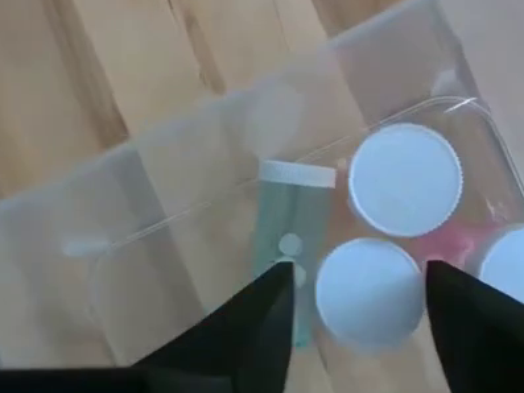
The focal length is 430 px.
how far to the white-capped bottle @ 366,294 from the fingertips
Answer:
0.4 inches
